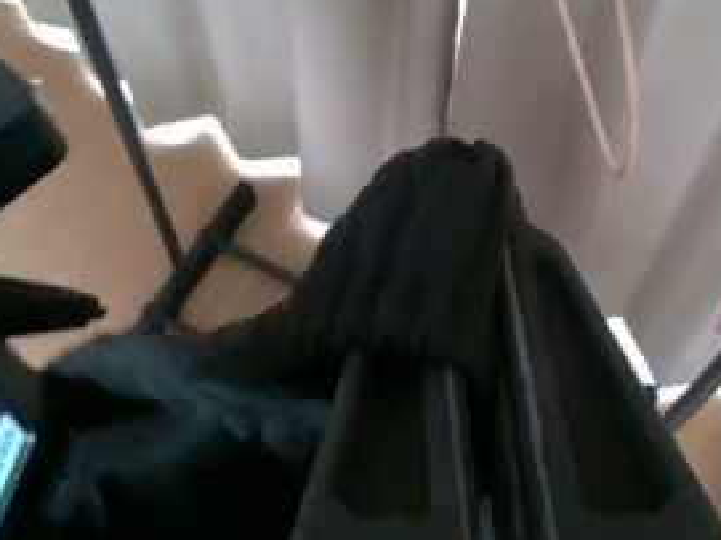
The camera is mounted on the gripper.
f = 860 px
[request] distance camera the point at (432,49)
Measure in inches. Leave out the unit.
[reply] 39.5
[request] distance camera the point at (254,97)
Measure in inches. Leave out the unit.
[reply] 53.4
[request] distance camera the point at (570,89)
Measure in inches. Leave out the unit.
[reply] 39.1
